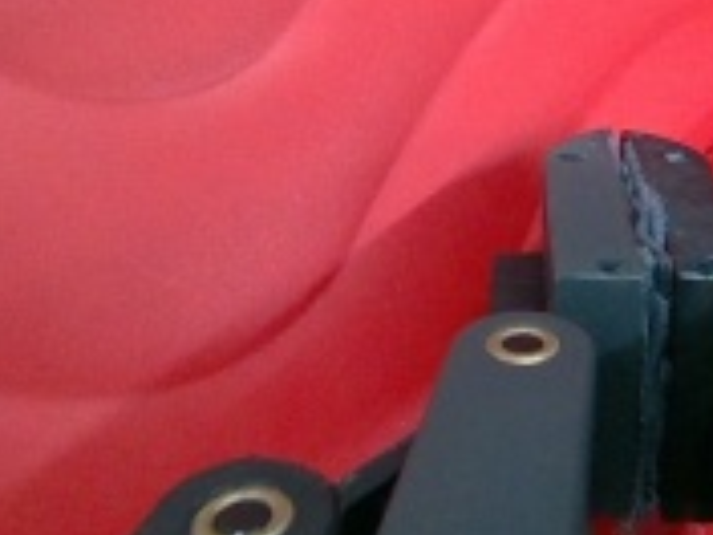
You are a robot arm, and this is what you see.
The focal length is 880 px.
Find the real distance, not the image one, between the point at (350, 301) and the point at (147, 358). (in centimeters) A rough figure will do. Tell me briefly. -> It comes to 2 centimeters.
What's the depth to the point at (172, 139)? (in centimeters) A rough figure will do. Tell me briefly. -> I'd estimate 9 centimeters.
Work out how far the point at (192, 42) is from the point at (642, 508). (in centimeters) A rough figure will do. Tell me briefly. -> My estimate is 6 centimeters.
Calculate the distance from the point at (399, 184) to the point at (220, 253). (in centimeters) A rough figure will do. Tell me briefly. -> Close to 2 centimeters.
How far back from the lens is the point at (642, 508)? (in centimeters) A rough figure will do. Tell me briefly. -> About 8 centimeters.
Report the depth value at the point at (399, 184). (in centimeters) A rough figure will do. Tell me briefly. -> Roughly 10 centimeters from the viewpoint.
